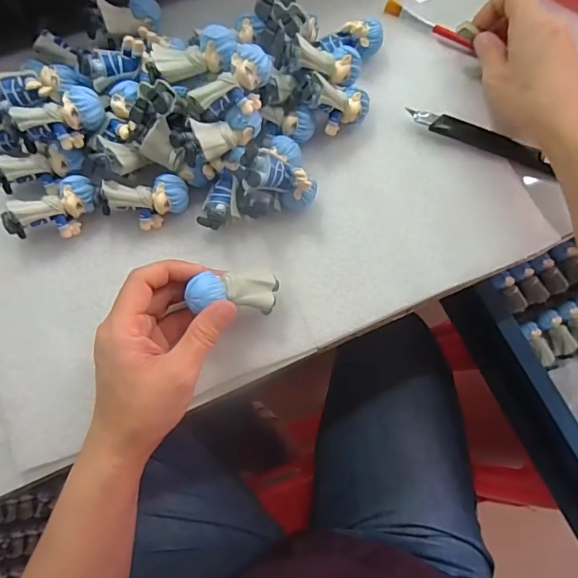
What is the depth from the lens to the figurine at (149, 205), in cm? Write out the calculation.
Opposite edges: (101, 208), (189, 199)
Real size across the line of sight ≈ 6.2 cm
Size in pixels = sqrt((189 - 101)^2 + (208 - 199)^2) = 88 px
Focal length ≈ 480 px
Depth = focal length * real size / size in pixels = 480 * 6.2 / 88 = 33.8 cm
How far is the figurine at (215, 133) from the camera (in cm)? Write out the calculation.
Opposite edges: (170, 143), (261, 123)
Real size across the line of sight ≈ 6.3 cm
Size in pixels = sqrt((261 - 170)^2 + (143 - 123)^2) = 93 px
Depth = focal length * real size / size in pixels = 480 * 6.3 / 93 = 32.5 cm
